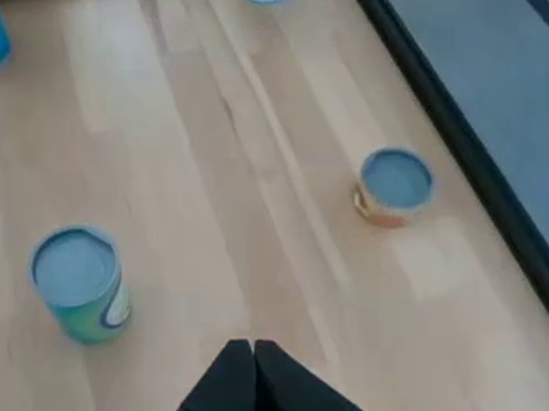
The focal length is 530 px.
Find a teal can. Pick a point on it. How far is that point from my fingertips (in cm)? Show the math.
Where the fingertips would meet: at (248, 363), depth ≈ 10.9 cm
Teal can: at (75, 261), depth ≈ 37.9 cm
Ahead = object depth − fingertip depth = 37.9 − 10.9 = 27.0 cm
Right of the fingertips ≈ -9.8 cm
Down from the fingertips ≈ -2.8 cm
Straight-line distance = √(ahead² + right² + down²) = √(27.0² + (-9.8)² + (-2.8)²) = 28.9 cm
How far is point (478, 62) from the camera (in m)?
1.685
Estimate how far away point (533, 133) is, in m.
1.564
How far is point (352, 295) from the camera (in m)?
0.451
